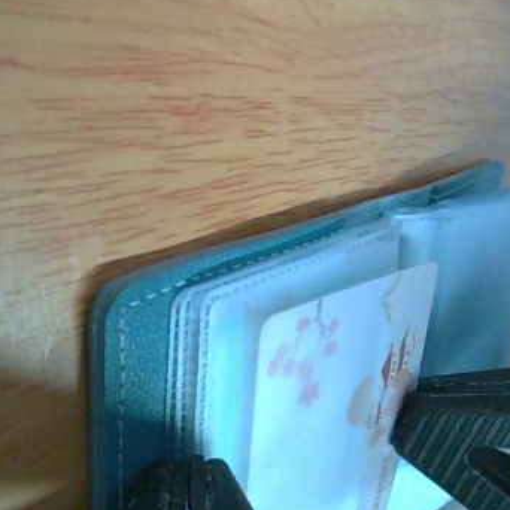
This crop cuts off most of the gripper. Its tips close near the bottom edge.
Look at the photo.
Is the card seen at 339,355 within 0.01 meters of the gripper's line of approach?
No.
